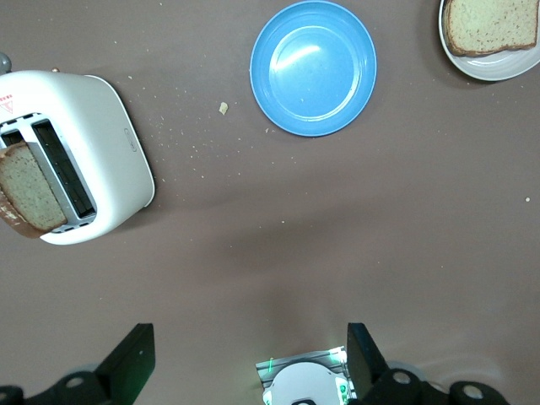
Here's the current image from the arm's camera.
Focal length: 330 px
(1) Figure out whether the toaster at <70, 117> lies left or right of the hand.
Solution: left
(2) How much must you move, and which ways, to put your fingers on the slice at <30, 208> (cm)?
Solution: left: 27.2cm; up: 4.0cm; forward: 21.7cm
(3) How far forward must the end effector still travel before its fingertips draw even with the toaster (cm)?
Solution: 24.6cm
